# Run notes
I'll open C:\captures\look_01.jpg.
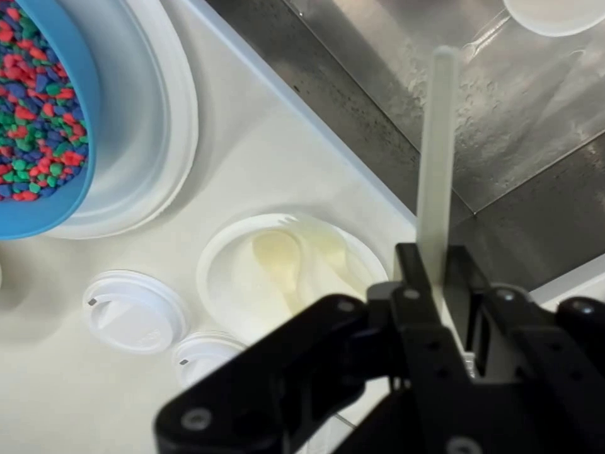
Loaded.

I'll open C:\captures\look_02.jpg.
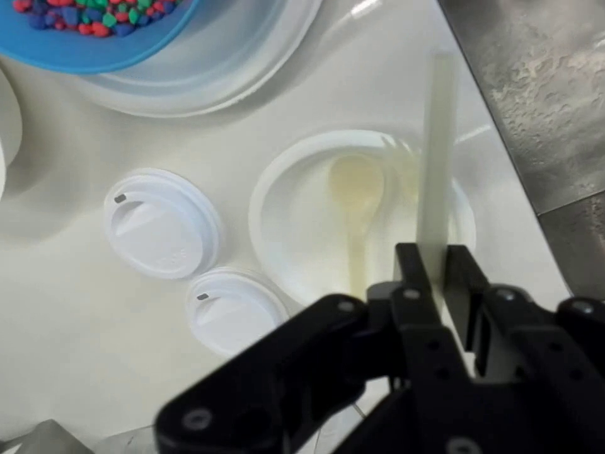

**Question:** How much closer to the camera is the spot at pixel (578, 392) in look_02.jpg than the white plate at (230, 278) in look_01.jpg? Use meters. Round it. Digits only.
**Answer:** 0.30

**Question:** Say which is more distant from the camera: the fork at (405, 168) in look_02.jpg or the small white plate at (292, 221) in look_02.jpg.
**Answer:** small white plate

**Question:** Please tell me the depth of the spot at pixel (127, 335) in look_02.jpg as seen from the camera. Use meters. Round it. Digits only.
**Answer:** 0.44

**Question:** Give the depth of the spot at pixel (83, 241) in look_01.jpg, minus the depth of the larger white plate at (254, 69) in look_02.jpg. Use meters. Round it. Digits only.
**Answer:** 0.12

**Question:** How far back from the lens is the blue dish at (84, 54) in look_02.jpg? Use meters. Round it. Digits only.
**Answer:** 0.24

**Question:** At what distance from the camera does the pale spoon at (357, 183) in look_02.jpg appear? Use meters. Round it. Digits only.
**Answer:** 0.29

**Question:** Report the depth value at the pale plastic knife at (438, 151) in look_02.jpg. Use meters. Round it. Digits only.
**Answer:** 0.17

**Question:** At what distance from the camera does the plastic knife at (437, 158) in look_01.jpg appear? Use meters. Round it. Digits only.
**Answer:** 0.16

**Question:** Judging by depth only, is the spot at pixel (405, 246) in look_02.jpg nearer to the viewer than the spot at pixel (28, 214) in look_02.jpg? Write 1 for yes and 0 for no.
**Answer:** 1

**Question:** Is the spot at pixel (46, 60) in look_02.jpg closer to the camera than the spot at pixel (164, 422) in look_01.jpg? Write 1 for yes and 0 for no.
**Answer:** 0

